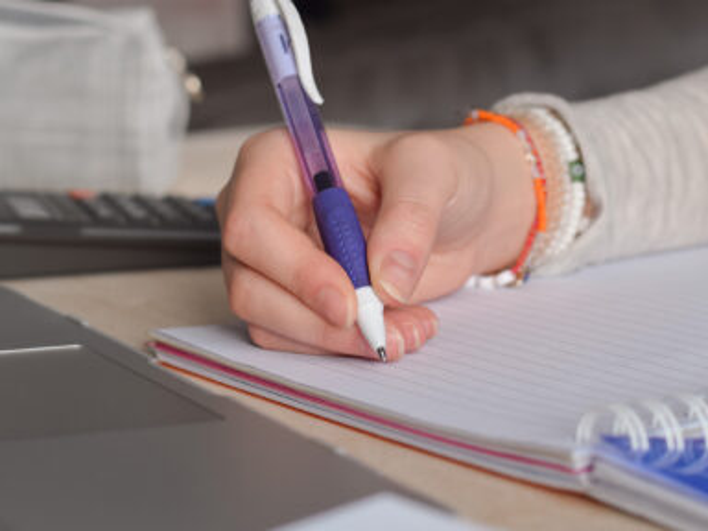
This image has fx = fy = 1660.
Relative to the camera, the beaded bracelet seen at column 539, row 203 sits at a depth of 54.4 cm.
